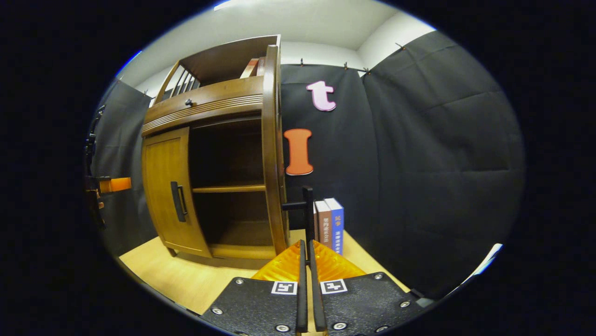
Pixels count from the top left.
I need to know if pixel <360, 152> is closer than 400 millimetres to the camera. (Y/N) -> N
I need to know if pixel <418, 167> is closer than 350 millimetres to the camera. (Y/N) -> N
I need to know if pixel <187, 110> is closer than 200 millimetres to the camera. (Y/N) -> N
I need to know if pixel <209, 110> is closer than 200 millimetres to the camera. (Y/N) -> N
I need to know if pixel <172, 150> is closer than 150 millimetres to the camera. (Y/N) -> N
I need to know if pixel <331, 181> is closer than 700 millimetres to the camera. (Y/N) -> N
